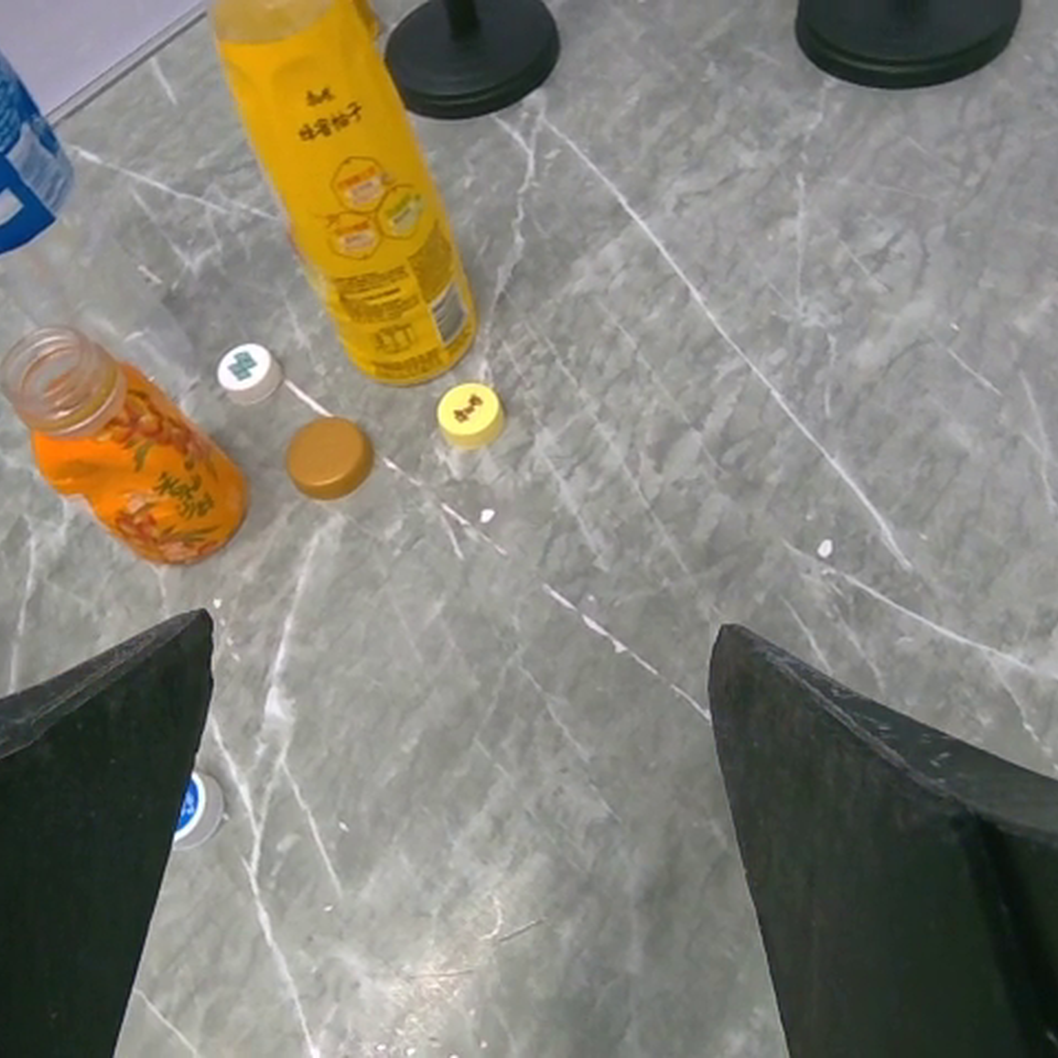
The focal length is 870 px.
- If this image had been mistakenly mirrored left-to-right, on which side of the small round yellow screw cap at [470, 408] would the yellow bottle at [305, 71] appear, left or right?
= right
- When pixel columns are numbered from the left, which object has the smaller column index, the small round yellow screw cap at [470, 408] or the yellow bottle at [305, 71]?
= the yellow bottle
